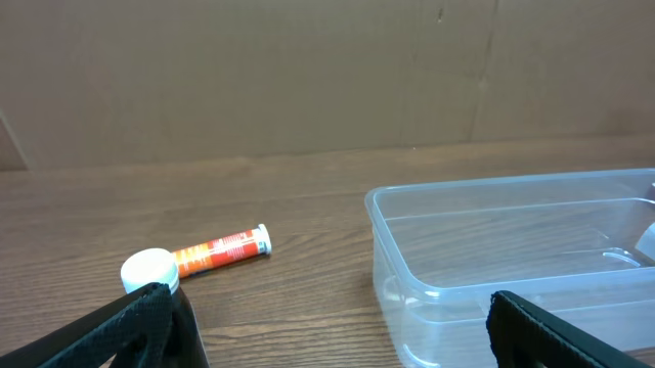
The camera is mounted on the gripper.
<question>Would the gripper have to move left or right to meet the container at (535,235)?</question>
<answer>right</answer>
<question>Would the gripper have to move left or right to meet the bottle at (148,267)?</question>
<answer>left</answer>
<question>if the hand moves 53 mm straight ahead, does it still fall short of the bottle at (148,267)
Write 1 for yes and 0 for no.</question>
<answer>1</answer>
<question>Compute the distance along the gripper's forward axis from the finger tips to the container at (535,235).</question>
<answer>227 mm</answer>
